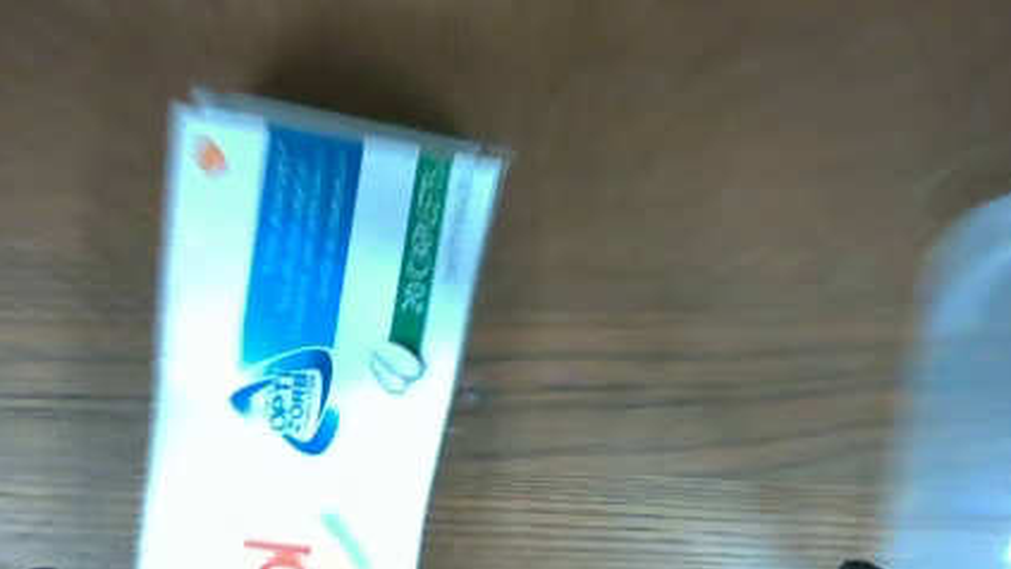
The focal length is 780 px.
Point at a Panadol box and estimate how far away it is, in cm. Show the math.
Location: (328, 209)
Opposite edges: (153, 425), (437, 451)
Size in pixels = sqrt((437 - 153)^2 + (451 - 425)^2) = 285 px
True size: about 4.6 cm
Depth = focal length * true size / size in pixels = 780 * 4.6 / 285 = 12.6 cm
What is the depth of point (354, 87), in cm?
14.4
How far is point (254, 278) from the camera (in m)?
0.12
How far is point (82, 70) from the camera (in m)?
0.14
